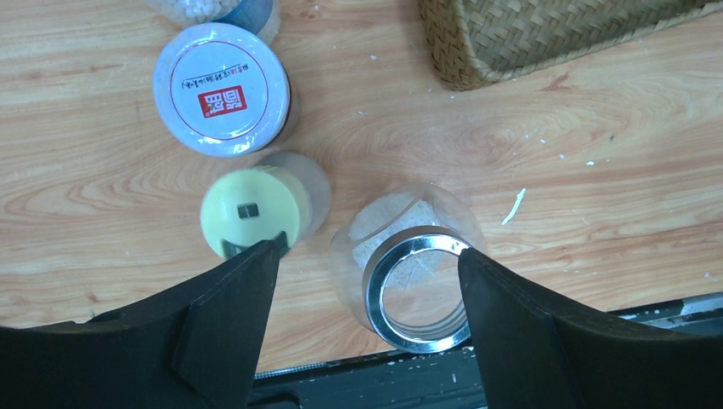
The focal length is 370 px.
In this photo, of the spot at (660, 305) and the spot at (413, 180), the one closer to the camera is the spot at (413, 180).
The real-world distance between the spot at (135, 262) and the spot at (153, 239) is approximately 2.4 cm.
The depth of the spot at (153, 239) is 27.5 cm.
The spot at (423, 106) lies at roughly 27.5 cm from the camera.
Of the two, the spot at (135, 262) and the spot at (451, 291), the one nearest the camera is the spot at (451, 291).
The camera is separated from the spot at (501, 34) by 26.8 cm.
A straight line from the spot at (501, 34) to the spot at (413, 180) would be 12.4 cm long.
